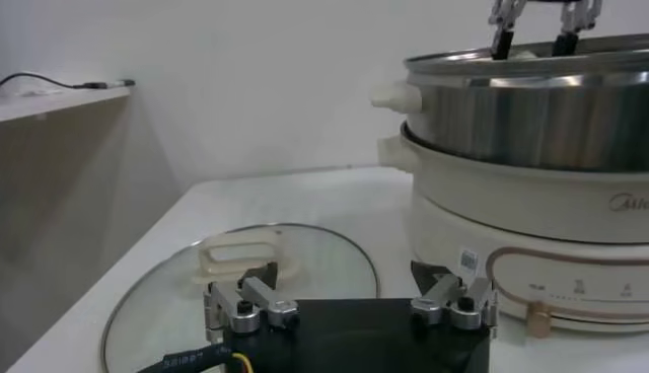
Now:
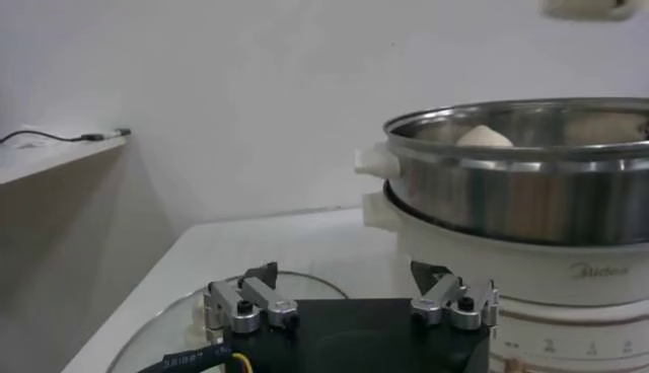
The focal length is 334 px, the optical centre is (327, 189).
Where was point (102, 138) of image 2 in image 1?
[106, 87]
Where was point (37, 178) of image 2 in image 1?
[41, 131]
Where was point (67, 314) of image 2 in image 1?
[78, 269]
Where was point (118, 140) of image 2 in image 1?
[121, 90]
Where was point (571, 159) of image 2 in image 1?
[623, 68]
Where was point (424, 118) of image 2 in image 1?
[444, 59]
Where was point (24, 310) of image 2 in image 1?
[37, 264]
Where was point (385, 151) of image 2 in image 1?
[406, 84]
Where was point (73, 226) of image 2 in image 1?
[80, 181]
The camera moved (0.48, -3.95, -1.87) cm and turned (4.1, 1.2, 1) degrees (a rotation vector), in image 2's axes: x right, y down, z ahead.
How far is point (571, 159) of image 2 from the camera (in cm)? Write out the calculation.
Match in image 1: (623, 68)
Lens distortion: small
With the camera's turn undone = (623, 68) rotated by (-4.1, -1.2, -1) degrees = (602, 91)
Parallax in y = 91 - 159 = -68 px
Pixels from centre = 91 - 189 = -98 px
Depth = (focal length * move down - pixels from centre * move ahead) / parallax = (334 * (-3.95) - (-98) * (-1.87)) / (-68) = (-1319.3 - 183.26) / (-68) = -1502.56 / (-68) = 22.1 cm
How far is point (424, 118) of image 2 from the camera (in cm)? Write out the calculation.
Match in image 1: (444, 59)
Lens distortion: small
With the camera's turn undone = (444, 59) rotated by (-4.1, -1.2, -1) degrees = (431, 85)
Parallax in y = 85 - 118 = -33 px
Pixels from centre = 85 - 189 = -104 px
Depth = (focal length * move down - pixels from centre * move ahead) / parallax = (334 * (-3.95) - (-104) * (-1.87)) / (-33) = (-1319.3 - 194.48) / (-33) = -1513.78 / (-33) = 45.9 cm
